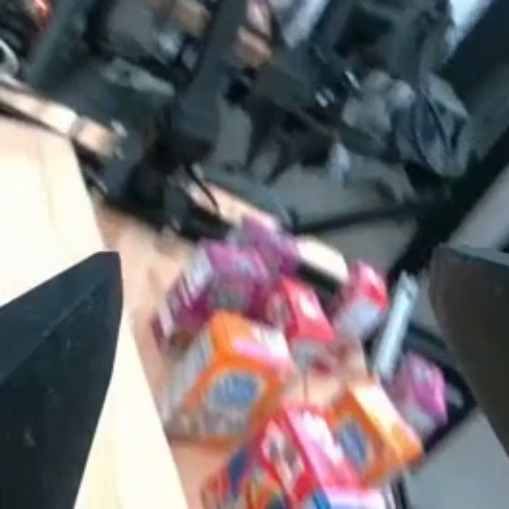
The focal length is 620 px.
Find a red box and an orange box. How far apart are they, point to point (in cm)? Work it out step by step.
Red box: pixel (294, 315), depth: about 61.6 cm
Orange box: pixel (235, 367), depth: about 51.7 cm
Gap across the image: about 6.5 cm
Depth gap = 61.6 - 51.7 = 9.9 cm
Distance = sqrt(gap across the image^2 + depth gap^2) = sqrt(6.5^2 + 9.9^2) = 11.8 cm
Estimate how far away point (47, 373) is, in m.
0.074
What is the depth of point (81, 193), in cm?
53.4
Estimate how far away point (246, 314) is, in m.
0.654
